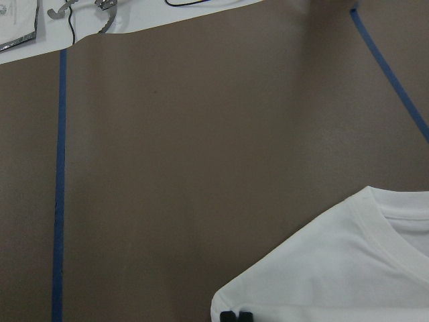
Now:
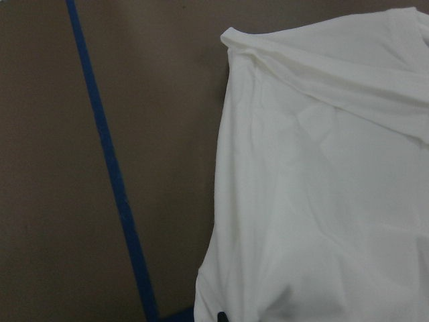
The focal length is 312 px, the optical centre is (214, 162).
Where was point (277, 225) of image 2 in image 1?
out of view
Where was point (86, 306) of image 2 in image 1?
out of view
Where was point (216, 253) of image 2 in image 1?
out of view
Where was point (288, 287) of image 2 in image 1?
out of view
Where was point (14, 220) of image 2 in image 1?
out of view
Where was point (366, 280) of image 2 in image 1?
out of view
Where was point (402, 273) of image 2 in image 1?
out of view
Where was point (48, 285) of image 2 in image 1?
out of view
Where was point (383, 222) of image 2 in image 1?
out of view
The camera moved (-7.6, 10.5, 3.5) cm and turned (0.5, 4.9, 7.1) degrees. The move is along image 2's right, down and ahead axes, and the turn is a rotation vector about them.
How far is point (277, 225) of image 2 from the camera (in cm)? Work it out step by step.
Match in image 1: out of view, so can't triangulate
Depth by eye ≈ 21.9 cm
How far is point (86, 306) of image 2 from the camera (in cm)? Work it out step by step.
Match in image 1: out of view, so can't triangulate
Depth by eye ≈ 21.8 cm
